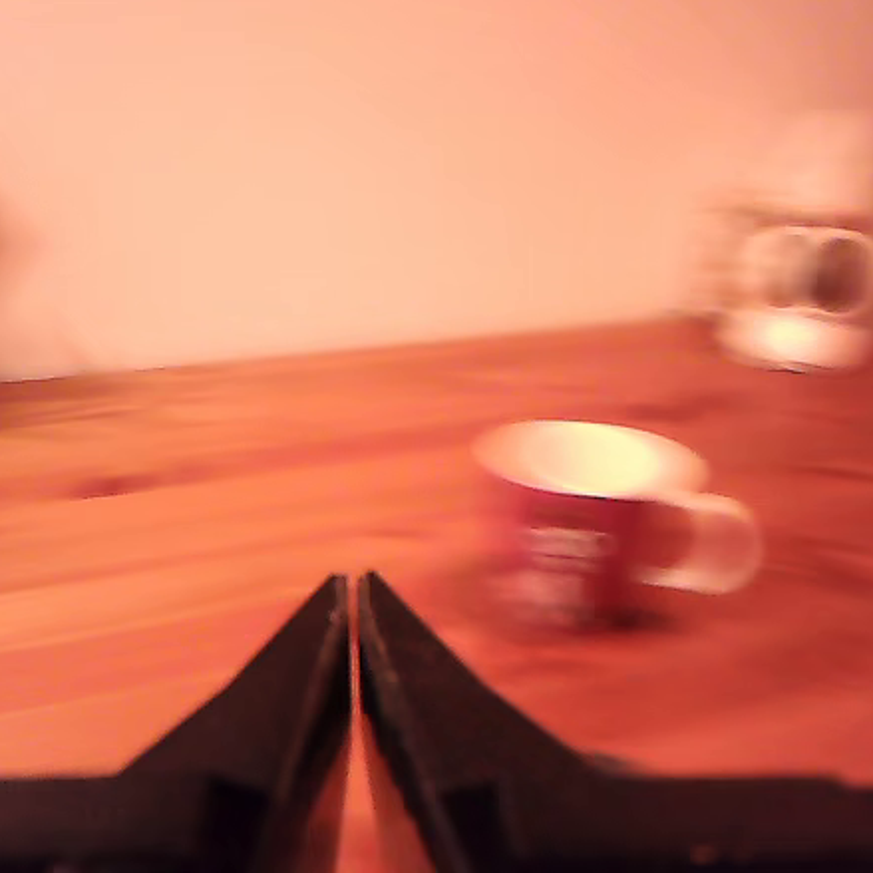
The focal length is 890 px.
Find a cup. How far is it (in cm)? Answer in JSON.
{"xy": [589, 506], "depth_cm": 40.0}
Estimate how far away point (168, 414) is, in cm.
66.1
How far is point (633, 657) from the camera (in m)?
0.408
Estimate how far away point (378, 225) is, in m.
0.779
